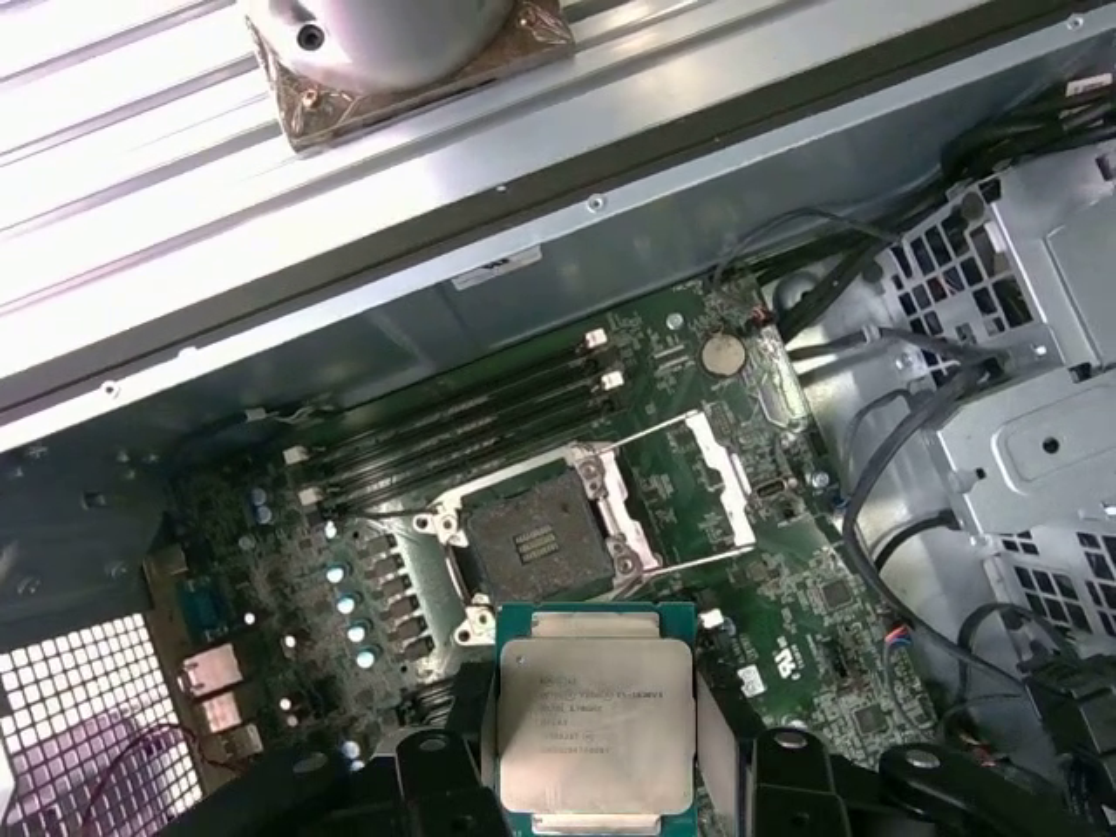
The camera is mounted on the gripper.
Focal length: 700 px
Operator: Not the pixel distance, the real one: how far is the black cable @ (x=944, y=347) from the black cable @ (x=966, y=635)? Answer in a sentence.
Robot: The straight-line distance between the black cable @ (x=944, y=347) and the black cable @ (x=966, y=635) is 12.8 cm.
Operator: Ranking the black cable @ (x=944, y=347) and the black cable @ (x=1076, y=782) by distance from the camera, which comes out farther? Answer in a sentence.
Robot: Given the black cable @ (x=944, y=347) and the black cable @ (x=1076, y=782), the farther one from the lens is the black cable @ (x=944, y=347).
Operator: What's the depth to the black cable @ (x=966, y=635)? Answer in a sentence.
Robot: The black cable @ (x=966, y=635) appears at a camera distance of 30.4 cm.
